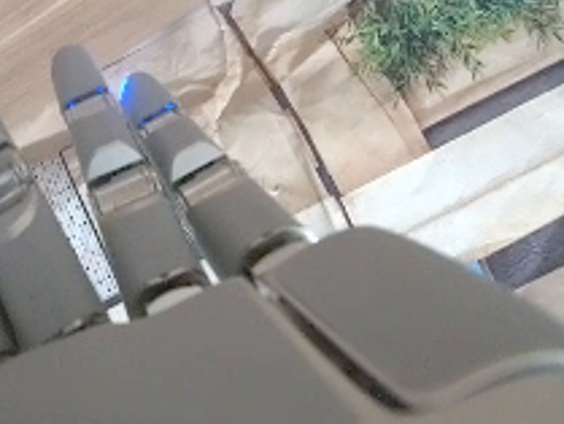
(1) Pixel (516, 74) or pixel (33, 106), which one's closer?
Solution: Pixel (33, 106).
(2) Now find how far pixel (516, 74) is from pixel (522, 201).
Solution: About 0.090m.
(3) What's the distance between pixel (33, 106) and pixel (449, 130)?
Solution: About 0.320m.
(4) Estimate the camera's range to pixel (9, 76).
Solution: About 0.364m.
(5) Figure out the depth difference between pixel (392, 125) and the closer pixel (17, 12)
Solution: About 0.221m.
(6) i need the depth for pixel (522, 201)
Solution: About 0.544m.
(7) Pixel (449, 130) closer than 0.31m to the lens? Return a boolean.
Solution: False
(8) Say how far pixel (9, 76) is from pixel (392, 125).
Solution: About 0.293m.
